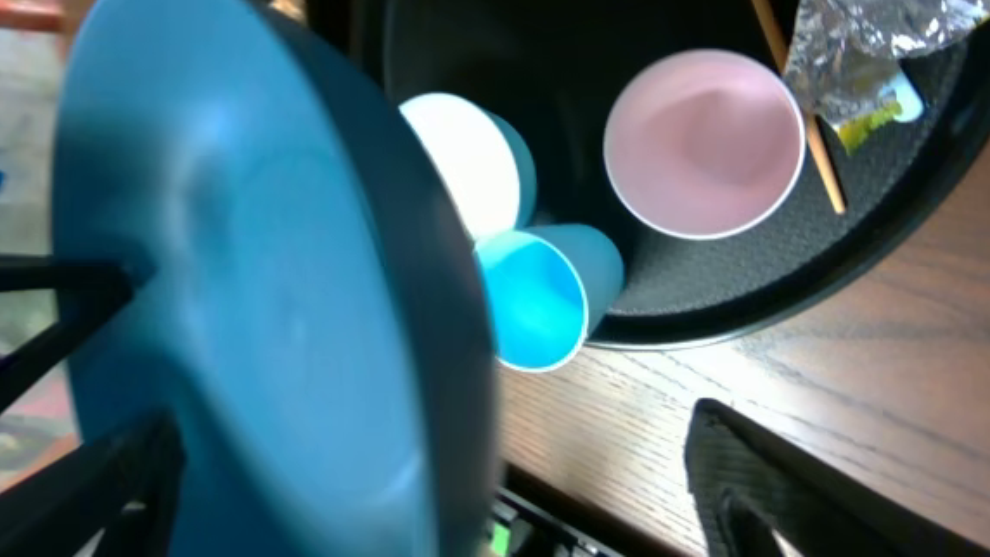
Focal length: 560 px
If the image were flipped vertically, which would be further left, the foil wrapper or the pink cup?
the pink cup
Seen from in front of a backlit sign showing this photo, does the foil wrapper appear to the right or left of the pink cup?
right
